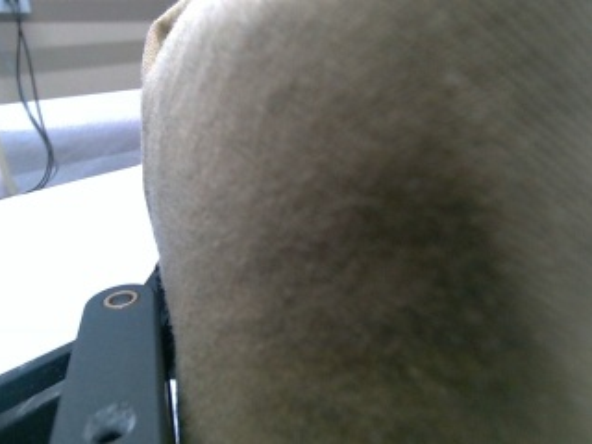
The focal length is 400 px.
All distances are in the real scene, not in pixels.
As the crow flies, the spot at pixel (117,213) to the spot at pixel (49,34) is 119.2 centimeters.
From the spot at pixel (134,271) to the spot at pixel (60,289) it is 5.4 centimeters.
The segment joining the spot at pixel (26,302) and the spot at pixel (106,74) has a length of 133.8 centimeters.
The camera sees the spot at pixel (60,289) at a depth of 30.6 centimeters.
The distance from the camera to the spot at pixel (49,34) comes out to 124.4 centimeters.
